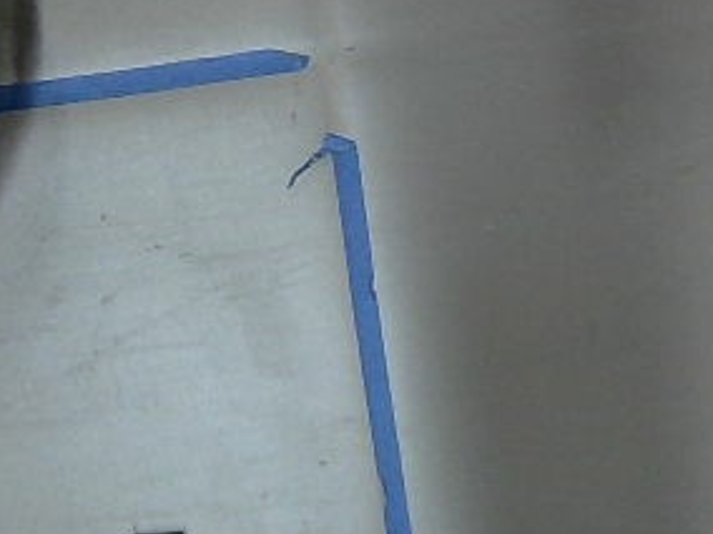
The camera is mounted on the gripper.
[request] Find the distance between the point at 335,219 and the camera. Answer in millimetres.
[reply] ~452 millimeters
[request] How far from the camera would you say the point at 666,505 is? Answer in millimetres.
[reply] ~470 millimeters
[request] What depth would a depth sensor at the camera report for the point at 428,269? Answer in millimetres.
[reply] ~454 millimeters
